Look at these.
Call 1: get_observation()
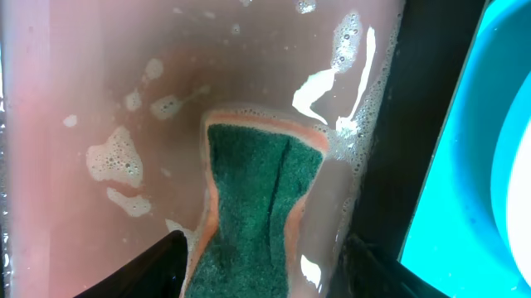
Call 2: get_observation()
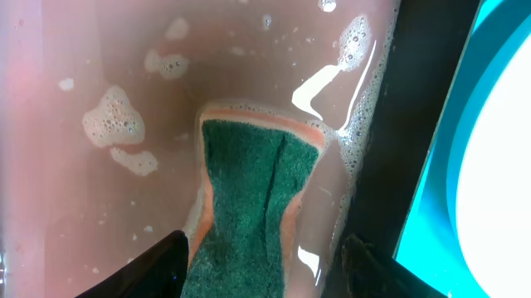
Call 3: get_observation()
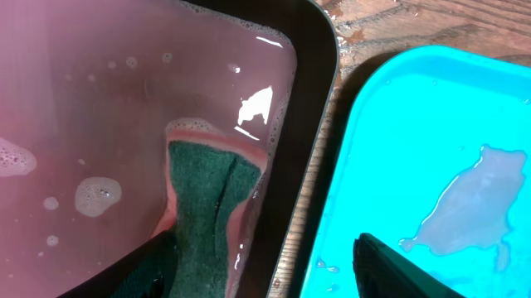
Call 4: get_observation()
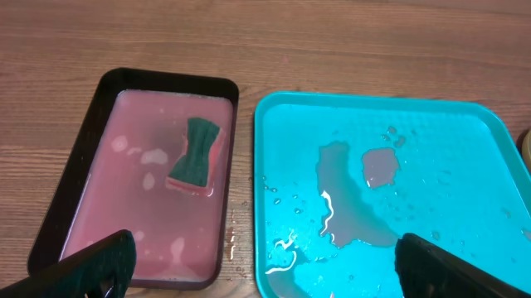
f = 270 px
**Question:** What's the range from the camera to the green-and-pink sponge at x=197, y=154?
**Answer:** 33.6 centimeters.

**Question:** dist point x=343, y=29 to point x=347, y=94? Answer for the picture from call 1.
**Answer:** 2.7 centimeters.

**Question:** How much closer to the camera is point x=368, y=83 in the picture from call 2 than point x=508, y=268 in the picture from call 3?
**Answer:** 9.0 centimeters.

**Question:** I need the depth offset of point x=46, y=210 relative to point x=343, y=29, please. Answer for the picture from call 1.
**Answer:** 2.0 centimeters.

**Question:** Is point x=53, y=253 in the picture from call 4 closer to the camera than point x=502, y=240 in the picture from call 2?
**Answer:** No.

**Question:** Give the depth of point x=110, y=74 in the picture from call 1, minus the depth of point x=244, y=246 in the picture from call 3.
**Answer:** -4.9 centimeters.

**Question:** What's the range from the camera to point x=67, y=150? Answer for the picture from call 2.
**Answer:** 12.8 centimeters.

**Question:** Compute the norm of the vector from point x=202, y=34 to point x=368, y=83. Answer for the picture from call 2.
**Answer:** 7.7 centimeters.

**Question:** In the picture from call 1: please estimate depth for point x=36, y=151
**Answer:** 13.0 centimeters.

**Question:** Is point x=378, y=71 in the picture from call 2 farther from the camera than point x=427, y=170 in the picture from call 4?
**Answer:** No.

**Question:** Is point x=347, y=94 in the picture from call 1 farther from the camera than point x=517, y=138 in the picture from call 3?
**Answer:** No.

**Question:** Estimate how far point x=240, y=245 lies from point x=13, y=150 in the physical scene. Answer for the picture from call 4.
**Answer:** 31.3 centimeters.

